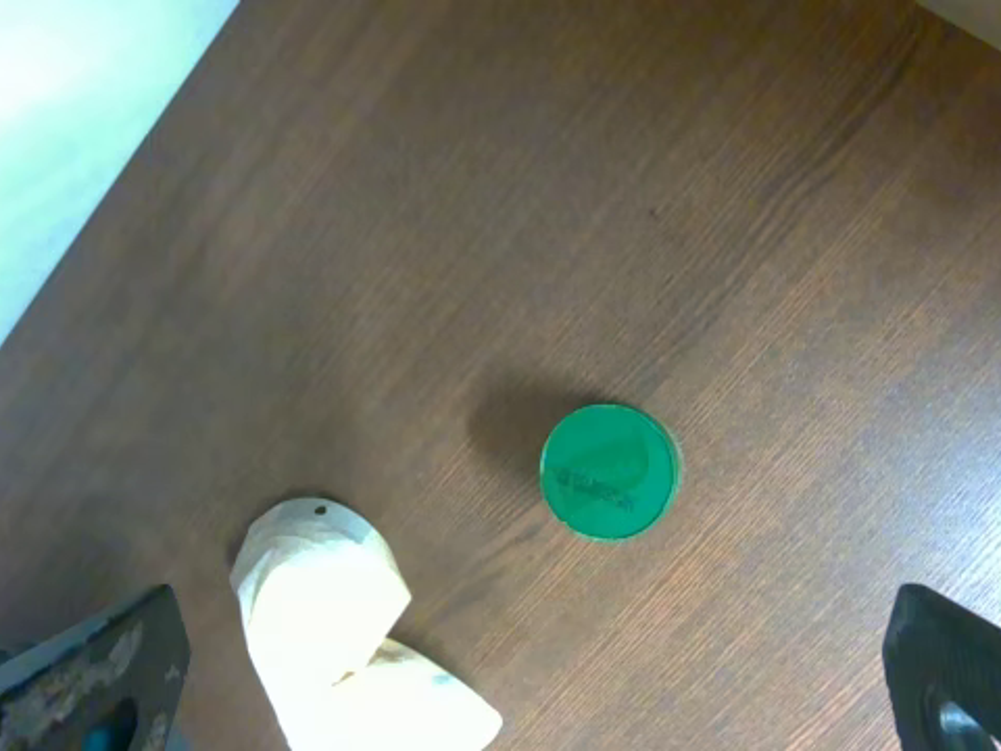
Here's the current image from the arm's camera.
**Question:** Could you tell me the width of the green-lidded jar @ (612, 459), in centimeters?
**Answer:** roughly 6.8 cm

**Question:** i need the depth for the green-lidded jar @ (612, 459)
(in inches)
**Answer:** roughly 12.9 in

